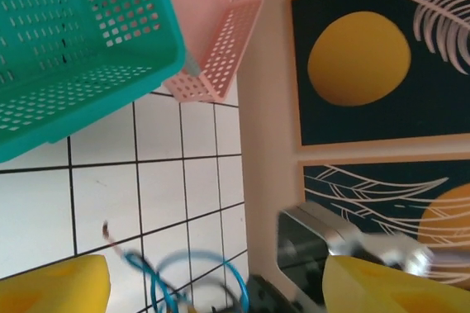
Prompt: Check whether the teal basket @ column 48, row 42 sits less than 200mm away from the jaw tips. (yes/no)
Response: no

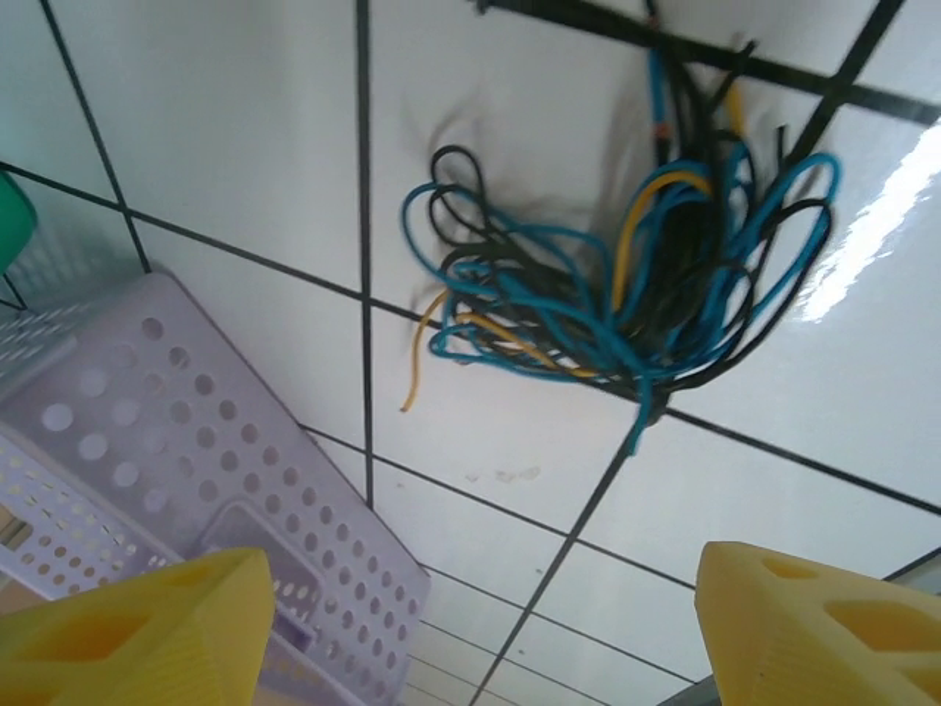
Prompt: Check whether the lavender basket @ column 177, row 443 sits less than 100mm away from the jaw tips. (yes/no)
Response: no

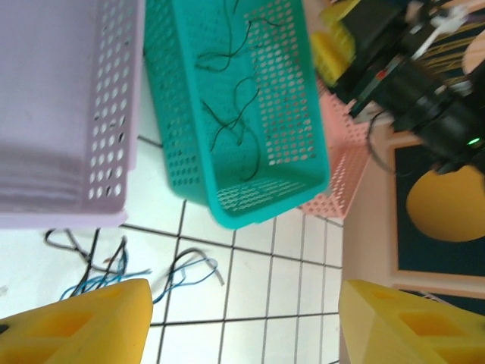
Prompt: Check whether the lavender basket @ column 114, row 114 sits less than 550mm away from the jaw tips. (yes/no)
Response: yes

